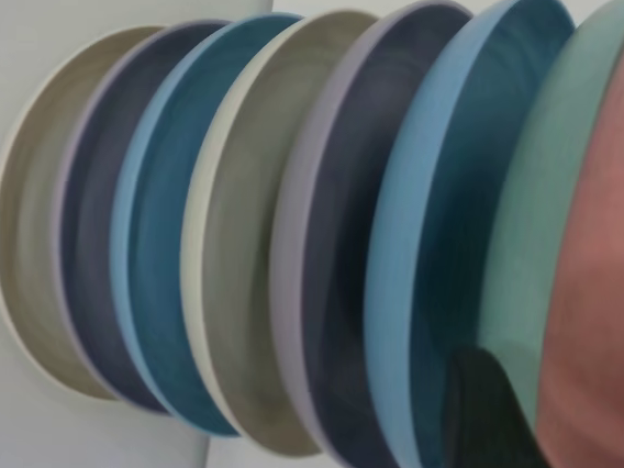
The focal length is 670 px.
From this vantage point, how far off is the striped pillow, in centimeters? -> not visible
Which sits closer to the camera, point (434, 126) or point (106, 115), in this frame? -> point (434, 126)
